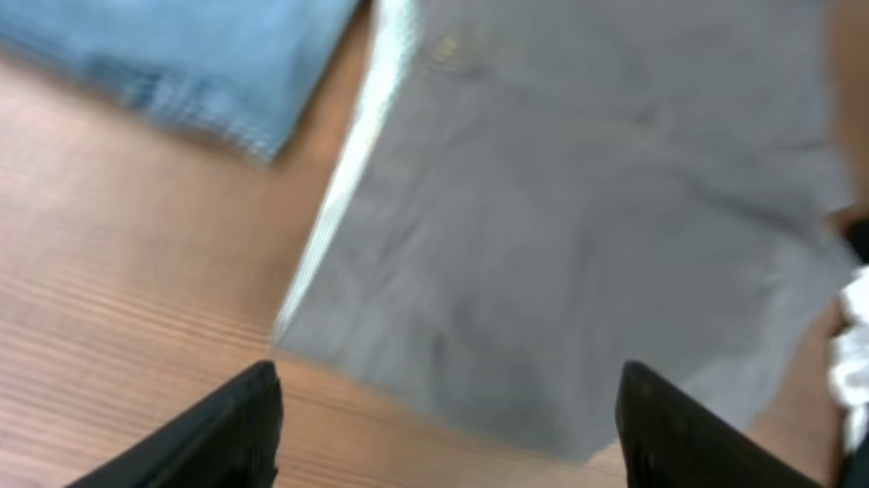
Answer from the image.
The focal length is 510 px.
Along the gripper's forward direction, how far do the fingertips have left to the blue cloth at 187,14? 0.23 m
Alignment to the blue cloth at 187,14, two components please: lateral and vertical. left by 0.15 m, up by 0.04 m
